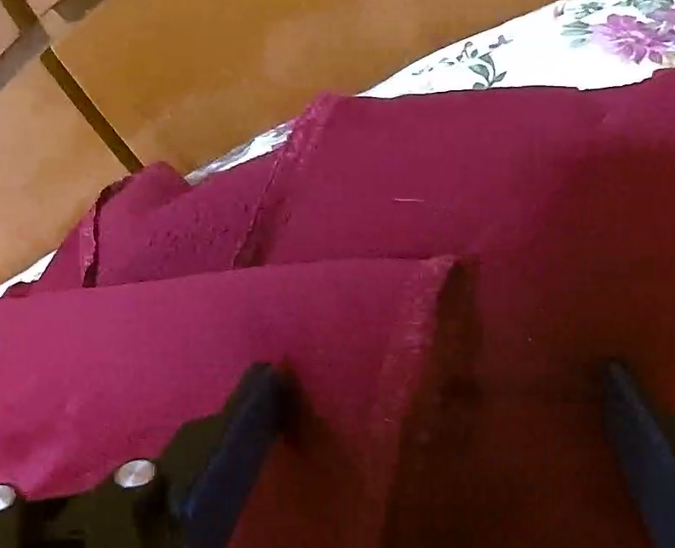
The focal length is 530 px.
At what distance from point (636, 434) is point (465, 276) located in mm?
58

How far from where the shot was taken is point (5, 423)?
0.179 m

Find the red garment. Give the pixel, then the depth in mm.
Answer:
(523, 264), 126 mm

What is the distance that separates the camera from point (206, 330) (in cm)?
14.7

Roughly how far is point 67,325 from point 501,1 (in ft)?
0.978

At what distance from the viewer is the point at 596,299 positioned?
0.113 metres

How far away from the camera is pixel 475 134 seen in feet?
0.520

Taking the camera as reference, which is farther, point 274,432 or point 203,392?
point 203,392

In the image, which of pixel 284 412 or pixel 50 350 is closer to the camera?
pixel 284 412

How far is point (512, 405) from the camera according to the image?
0.110m

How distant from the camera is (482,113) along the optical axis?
0.163 m

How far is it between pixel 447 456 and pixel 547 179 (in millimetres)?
80

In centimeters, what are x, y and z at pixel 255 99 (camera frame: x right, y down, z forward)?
(-5.9, -11.8, 34.4)

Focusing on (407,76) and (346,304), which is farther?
(407,76)

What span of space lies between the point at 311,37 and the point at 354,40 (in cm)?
2.8

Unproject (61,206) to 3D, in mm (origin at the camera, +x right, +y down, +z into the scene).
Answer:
(-246, -54, 413)

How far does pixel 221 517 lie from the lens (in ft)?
0.286

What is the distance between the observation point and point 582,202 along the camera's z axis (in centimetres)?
12.7
